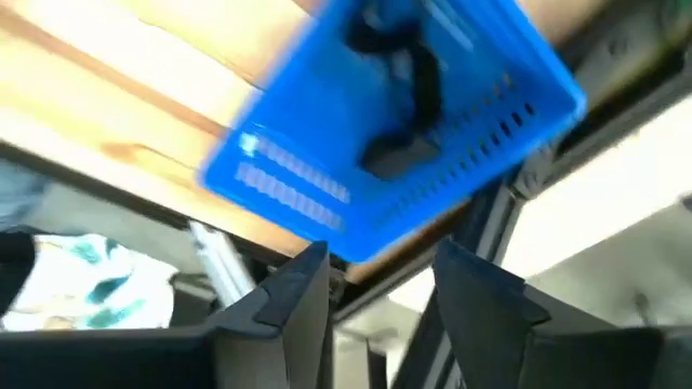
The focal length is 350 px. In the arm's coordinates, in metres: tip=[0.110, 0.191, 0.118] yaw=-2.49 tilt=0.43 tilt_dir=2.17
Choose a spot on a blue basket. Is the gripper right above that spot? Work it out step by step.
Blue basket: at (284, 171)
Going straight down, the gripper lands at: (377, 75)
Error right in the image: about -0.055 m
Error up in the image: about -0.054 m
Image right, in the arm's axes = (cos(yaw), sin(yaw)) = (cos(-2.49), sin(-2.49)) = (-0.795, -0.606)
Image up, in the arm's axes = (-sin(yaw), cos(yaw)) = (0.606, -0.795)
Move = error right * image right + error up * image up = -0.055 * (-0.795, -0.606) + (-0.054) * (0.606, -0.795) = (0.011, 0.076) m
Goal = tip + move = (0.110, 0.191) + (0.011, 0.076) = (0.121, 0.267) m
Length of the move = sqrt(0.011^2 + 0.076^2) = 0.077 m
Lined up (within 0.02 m)? 0.077 >= 0.02, so no
